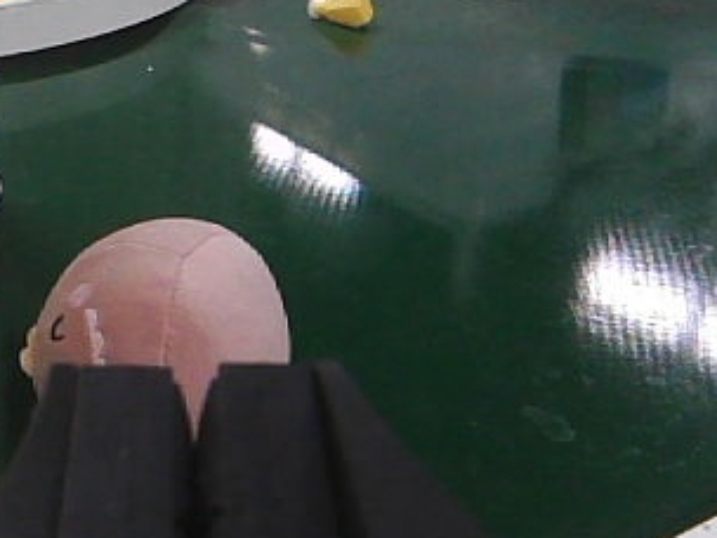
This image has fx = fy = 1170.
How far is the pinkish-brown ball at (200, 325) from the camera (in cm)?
36.8
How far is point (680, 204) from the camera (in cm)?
54.6
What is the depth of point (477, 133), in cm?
62.2
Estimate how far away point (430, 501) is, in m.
0.09
